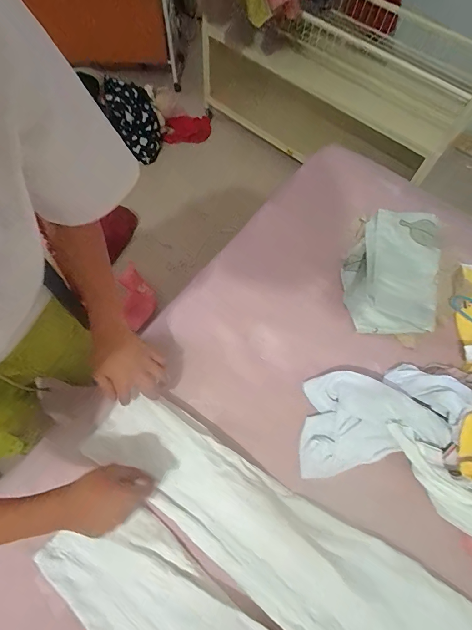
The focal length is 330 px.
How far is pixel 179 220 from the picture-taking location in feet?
5.332

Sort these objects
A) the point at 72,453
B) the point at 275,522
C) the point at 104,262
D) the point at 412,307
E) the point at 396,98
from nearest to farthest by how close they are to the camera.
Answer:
1. the point at 104,262
2. the point at 275,522
3. the point at 72,453
4. the point at 412,307
5. the point at 396,98

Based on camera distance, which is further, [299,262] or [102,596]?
[299,262]

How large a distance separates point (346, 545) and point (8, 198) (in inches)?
26.41

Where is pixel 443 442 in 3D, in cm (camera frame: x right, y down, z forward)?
(35.4, 21.7, 56.4)

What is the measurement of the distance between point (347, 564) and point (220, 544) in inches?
8.31

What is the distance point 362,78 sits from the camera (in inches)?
49.56

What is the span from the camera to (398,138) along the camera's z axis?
1.218 meters

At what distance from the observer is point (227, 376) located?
675mm

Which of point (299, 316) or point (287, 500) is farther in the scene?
point (299, 316)

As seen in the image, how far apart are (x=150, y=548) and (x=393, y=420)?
0.470 meters

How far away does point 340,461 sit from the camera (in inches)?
23.75

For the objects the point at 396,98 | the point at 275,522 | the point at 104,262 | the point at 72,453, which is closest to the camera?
the point at 104,262

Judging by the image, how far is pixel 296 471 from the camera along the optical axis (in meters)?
0.607

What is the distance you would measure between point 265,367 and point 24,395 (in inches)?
17.64

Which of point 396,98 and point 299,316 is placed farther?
point 396,98

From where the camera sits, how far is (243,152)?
69.12 inches

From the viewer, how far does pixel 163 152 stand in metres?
1.745

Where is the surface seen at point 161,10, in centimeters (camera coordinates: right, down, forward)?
(-38.0, -155.7, 169.3)

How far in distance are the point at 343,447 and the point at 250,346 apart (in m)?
0.257

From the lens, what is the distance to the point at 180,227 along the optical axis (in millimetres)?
1612

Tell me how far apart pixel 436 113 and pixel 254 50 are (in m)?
0.856

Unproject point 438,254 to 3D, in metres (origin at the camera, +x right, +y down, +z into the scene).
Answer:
(0.436, -0.131, 0.714)
